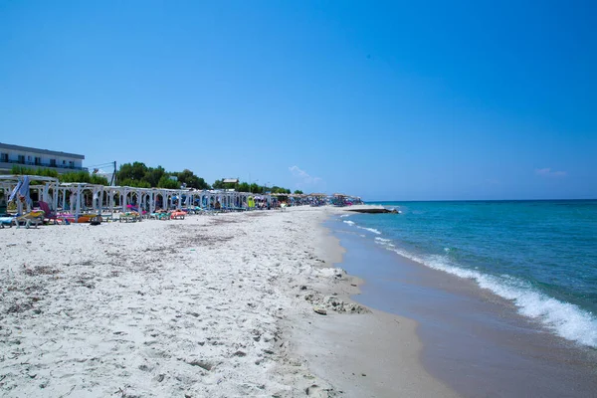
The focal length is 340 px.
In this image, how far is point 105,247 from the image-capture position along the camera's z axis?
32.3 feet

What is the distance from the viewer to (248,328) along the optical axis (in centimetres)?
448

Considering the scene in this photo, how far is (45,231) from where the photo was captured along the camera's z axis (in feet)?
43.7

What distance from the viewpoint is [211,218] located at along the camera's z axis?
88.4 feet

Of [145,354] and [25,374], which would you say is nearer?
[25,374]

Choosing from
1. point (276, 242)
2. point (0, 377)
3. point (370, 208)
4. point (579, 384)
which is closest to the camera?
point (0, 377)

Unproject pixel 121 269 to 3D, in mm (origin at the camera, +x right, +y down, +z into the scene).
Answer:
(-3721, 1478, 7105)

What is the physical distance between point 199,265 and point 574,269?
1216cm

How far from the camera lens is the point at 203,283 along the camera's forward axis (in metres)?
6.46

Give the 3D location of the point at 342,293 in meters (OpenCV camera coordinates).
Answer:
(1.01, 2.13, 7.66)

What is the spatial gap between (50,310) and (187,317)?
173 centimetres

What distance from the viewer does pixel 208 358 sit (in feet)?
11.6

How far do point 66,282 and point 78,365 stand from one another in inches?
134

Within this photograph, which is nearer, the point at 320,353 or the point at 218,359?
the point at 218,359

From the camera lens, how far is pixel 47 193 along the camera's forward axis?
18344 mm

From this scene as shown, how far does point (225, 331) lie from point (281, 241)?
10.5m

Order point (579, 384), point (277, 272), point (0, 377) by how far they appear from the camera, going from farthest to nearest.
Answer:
point (277, 272) > point (579, 384) > point (0, 377)

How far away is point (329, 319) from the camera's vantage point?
5.73m

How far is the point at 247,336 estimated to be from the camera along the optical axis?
13.8 feet

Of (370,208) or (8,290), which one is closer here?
(8,290)

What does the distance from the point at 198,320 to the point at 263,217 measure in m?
27.4

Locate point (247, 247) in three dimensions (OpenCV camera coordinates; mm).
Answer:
(-1790, 1686, 11781)

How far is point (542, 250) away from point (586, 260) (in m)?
2.64
